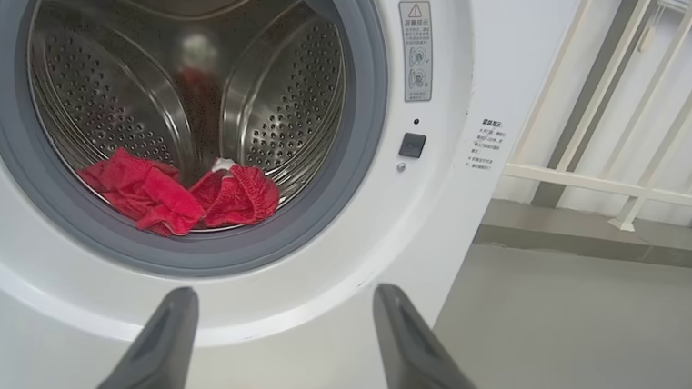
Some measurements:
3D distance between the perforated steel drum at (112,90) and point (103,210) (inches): 12.9
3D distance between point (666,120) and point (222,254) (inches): 68.7
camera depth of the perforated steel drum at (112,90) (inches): 26.4
